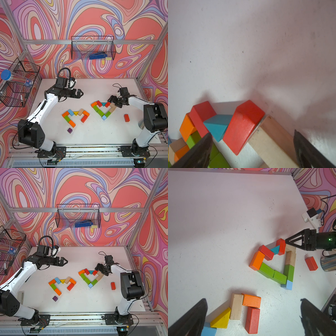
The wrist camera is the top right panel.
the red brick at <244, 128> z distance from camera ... 5 in
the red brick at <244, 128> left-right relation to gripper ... left
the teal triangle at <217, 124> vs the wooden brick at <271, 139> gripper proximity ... the wooden brick
